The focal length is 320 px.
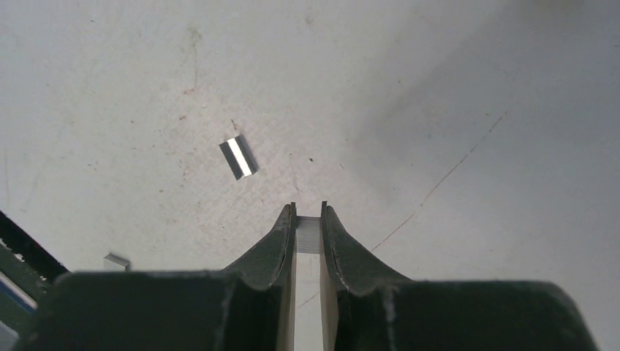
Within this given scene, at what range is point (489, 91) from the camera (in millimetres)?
156

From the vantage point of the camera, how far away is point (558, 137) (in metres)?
0.155

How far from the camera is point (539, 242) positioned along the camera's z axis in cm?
17.6

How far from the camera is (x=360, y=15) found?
15.9cm

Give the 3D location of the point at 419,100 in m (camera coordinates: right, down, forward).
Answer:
(0.056, -0.040, 0.166)

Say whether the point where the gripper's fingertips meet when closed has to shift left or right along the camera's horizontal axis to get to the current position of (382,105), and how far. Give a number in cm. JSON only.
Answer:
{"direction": "right", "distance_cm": 3.9}

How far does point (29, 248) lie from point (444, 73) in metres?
0.397

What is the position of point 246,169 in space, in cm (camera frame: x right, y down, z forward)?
(-4.3, -0.4, 20.6)

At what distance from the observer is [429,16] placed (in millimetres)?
151

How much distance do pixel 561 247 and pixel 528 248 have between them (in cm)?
1.6

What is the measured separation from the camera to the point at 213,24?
0.589ft

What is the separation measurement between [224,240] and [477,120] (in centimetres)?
18.5

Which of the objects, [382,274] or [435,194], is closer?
[382,274]

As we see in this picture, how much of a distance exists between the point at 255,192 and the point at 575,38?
0.615ft

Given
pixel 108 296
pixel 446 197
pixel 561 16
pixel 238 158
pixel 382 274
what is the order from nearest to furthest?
pixel 108 296 → pixel 382 274 → pixel 561 16 → pixel 446 197 → pixel 238 158

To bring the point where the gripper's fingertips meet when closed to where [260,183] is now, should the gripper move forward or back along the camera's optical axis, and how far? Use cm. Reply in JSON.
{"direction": "forward", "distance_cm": 6.0}

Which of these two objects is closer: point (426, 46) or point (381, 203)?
point (426, 46)

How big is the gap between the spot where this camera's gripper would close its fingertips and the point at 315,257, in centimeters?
8.1

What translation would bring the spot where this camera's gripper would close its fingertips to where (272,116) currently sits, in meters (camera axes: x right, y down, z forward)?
(-0.023, -0.052, 0.041)

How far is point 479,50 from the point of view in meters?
0.151

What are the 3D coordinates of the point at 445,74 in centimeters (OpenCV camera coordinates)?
(6.7, -5.1, 15.8)

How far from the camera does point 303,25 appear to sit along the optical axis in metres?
0.167

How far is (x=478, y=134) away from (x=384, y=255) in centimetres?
9.2

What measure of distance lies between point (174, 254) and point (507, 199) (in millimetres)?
241

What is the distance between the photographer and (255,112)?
19.2cm

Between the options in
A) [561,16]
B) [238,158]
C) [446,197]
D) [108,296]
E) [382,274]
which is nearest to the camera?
[108,296]

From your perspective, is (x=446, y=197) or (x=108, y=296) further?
(x=446, y=197)
